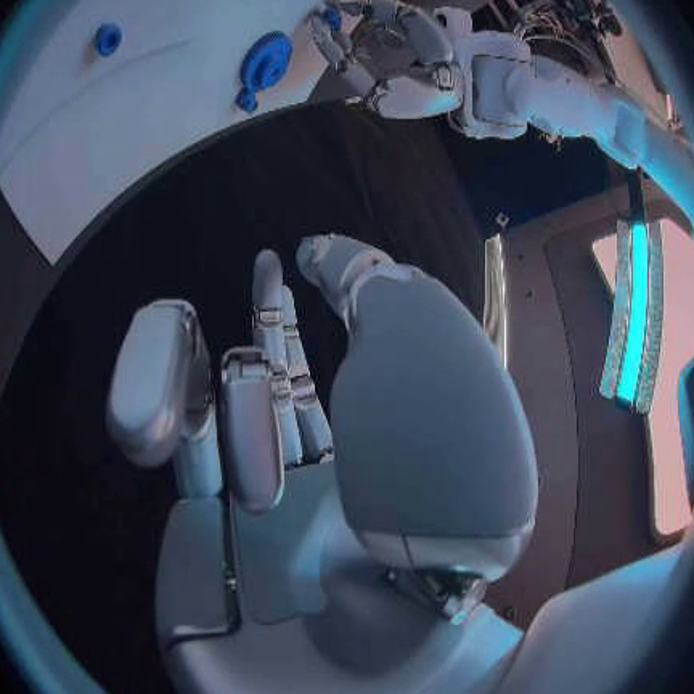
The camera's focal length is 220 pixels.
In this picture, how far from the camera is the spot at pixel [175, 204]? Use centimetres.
Around 15.8 cm.
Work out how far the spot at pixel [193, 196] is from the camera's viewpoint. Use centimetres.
Roughly 17.2 cm from the viewpoint.
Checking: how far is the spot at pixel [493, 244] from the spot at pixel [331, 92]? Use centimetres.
~272.1 cm
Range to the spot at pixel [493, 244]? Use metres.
I'd estimate 2.195 m.
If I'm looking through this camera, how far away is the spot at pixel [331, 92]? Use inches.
Roughly 11.7 in from the viewpoint.
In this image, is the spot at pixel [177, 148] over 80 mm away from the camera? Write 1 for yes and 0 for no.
1
